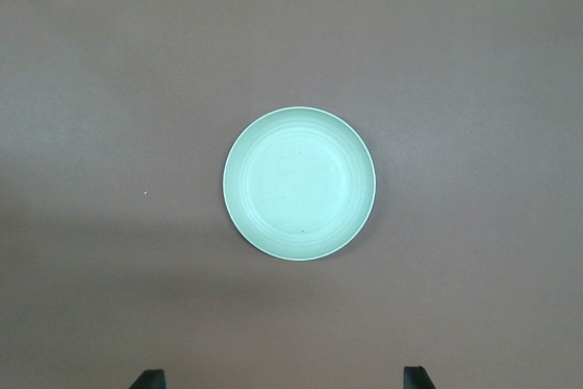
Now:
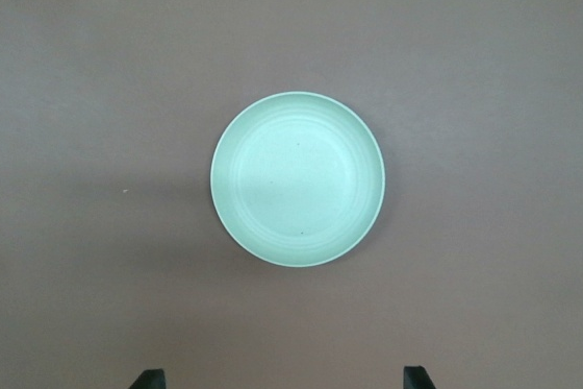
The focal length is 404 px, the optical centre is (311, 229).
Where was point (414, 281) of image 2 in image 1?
[403, 275]
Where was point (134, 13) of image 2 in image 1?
[161, 40]
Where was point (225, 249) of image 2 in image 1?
[233, 246]
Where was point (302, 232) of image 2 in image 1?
[303, 230]
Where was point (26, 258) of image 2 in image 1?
[53, 253]
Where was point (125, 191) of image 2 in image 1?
[146, 193]
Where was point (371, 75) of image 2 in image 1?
[363, 94]
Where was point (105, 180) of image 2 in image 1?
[128, 184]
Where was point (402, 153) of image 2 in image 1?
[391, 161]
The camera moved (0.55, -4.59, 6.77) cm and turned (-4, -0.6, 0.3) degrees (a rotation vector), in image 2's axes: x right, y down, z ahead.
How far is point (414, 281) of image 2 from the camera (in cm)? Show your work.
In image 1: (403, 275)
Lens distortion: small
Without the rotation = (403, 275) rotated by (4, 0.6, -0.3) degrees = (407, 246)
Shift in y = 246 - 281 = -35 px
Pixels from centre = 246 - 229 = 17 px
Depth = (focal length · move down - pixels from centre · move ahead) / shift = (404 · (-4.59) - 17 · 6.77) / (-35) = (-1854.36 - 115.09) / (-35) = -1969.45 / (-35) = 56.3 cm
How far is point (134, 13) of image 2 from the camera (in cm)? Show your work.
In image 1: (161, 40)
Lens distortion: small
Without the rotation = (161, 40) rotated by (4, 0.6, -0.3) degrees = (159, 6)
Shift in x = 159 - 134 = 25 px
Pixels from centre = 159 - 311 = -152 px
Depth = (focal length · move right - pixels from centre · move ahead) / shift = (404 · 0.55 - (-152) · 6.77) / 25 = (222.2 - (-1029.04)) / 25 = 1251.24 / 25 = 50.0 cm
